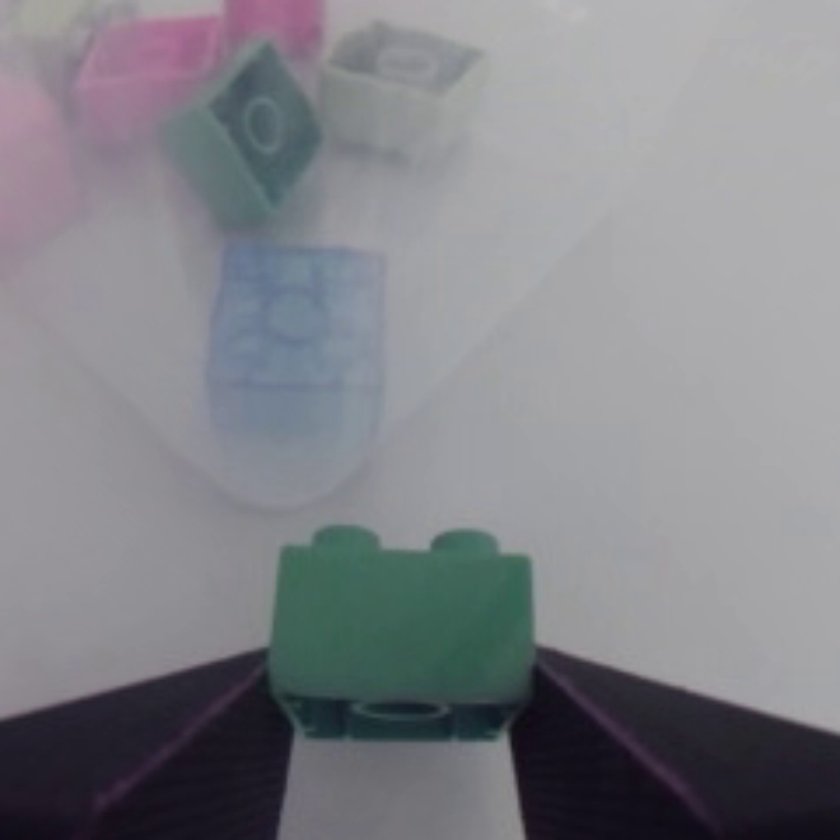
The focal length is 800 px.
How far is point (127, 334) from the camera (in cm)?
16.3
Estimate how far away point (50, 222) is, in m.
0.177
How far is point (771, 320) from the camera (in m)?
0.188
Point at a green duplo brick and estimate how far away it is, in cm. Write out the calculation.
Location: (404, 617)
Endpoints: (274, 633), (533, 633)
Span in the image = 533 − 274 = 259 px
Real span ≈ 3.1 cm
Distance from the camera = focal length × real span / span in the image = 800 × 3.1 / 259 = 9.6 cm
